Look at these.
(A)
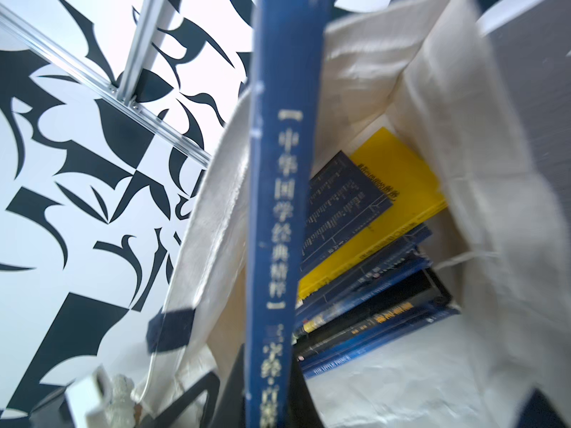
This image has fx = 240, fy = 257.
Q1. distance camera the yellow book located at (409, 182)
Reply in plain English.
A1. Roughly 24.9 centimeters from the viewpoint.

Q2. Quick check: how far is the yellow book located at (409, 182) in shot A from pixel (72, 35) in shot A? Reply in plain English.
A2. About 77.5 centimeters.

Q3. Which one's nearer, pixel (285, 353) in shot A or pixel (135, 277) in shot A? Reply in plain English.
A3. Pixel (285, 353) in shot A is closer.

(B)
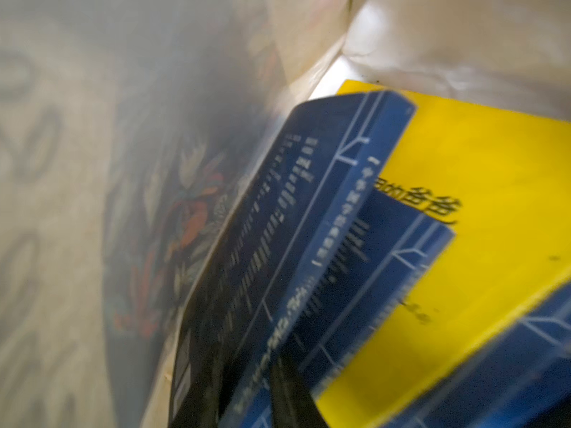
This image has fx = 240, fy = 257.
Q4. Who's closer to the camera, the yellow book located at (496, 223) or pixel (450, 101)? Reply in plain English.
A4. Looks like the yellow book located at (496, 223).

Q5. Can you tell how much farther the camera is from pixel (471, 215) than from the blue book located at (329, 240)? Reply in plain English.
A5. My estimate is 2.1 centimeters.

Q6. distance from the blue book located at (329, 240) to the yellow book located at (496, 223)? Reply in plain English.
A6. Estimated: 6.6 centimeters.

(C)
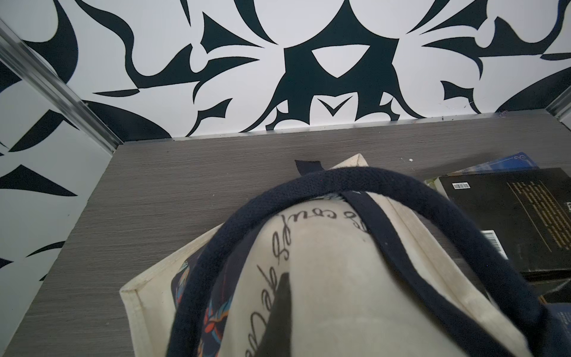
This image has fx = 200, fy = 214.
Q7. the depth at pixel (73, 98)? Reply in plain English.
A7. Estimated at 44.3 centimeters.

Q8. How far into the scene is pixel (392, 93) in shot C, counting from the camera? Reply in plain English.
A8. Maybe 48.4 centimeters.

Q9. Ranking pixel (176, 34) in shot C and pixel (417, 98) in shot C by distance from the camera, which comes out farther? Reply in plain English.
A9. The more distant is pixel (417, 98) in shot C.

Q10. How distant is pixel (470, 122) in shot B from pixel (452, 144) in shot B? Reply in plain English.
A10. Roughly 1.1 centimeters in a straight line.

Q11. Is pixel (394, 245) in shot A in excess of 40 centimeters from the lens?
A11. no

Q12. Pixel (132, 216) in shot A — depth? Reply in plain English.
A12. 63.1 centimeters or so.

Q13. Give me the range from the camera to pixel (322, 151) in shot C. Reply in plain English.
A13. 47.7 centimeters from the camera.

